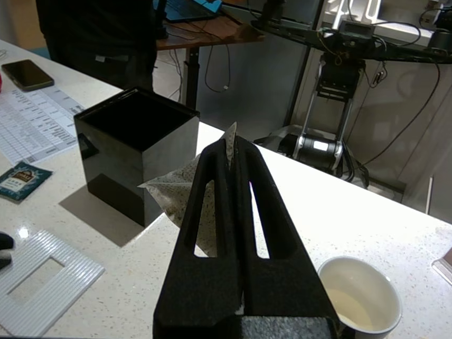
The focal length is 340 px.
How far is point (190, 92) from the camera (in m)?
1.595
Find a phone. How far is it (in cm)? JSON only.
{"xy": [30, 78], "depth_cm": 86.0}
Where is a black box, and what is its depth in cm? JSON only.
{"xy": [138, 129], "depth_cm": 58.7}
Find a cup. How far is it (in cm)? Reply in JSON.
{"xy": [359, 287], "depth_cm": 39.6}
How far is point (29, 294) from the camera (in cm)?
44.3
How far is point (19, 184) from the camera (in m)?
0.588
